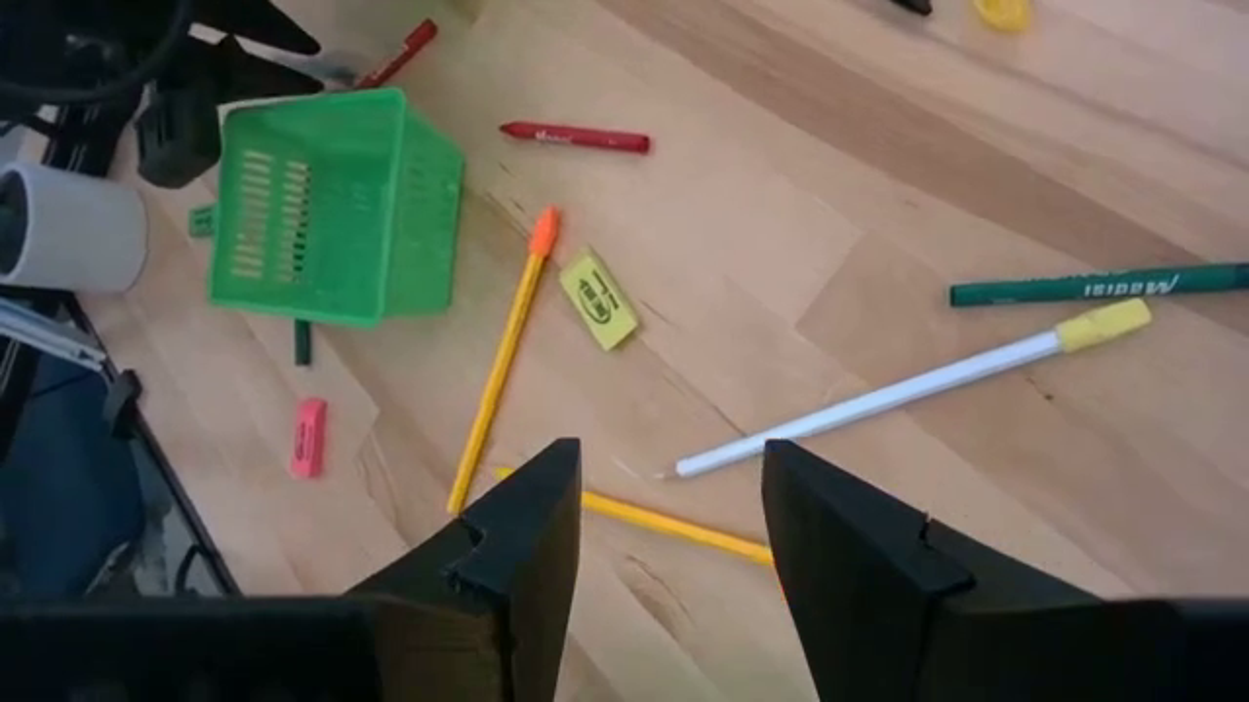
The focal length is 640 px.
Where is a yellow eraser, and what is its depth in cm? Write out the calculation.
Pixel: (596, 295)
Endpoints: (578, 311), (617, 286)
Apparent size = √((617 − 578)² + (311 − 286)²) = 46 px
Physical size ≈ 2.2 cm
Depth = focal length × physical size / apparent size = 640 × 2.2 / 46 = 30.6 cm
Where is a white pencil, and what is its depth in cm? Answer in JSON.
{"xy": [1121, 318], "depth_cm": 19.8}
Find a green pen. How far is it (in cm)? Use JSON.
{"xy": [1216, 275], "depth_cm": 18.7}
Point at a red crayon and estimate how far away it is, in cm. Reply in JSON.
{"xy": [539, 133], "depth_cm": 31.6}
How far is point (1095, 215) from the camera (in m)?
0.206
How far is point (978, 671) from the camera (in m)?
0.054
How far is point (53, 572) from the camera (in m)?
1.260
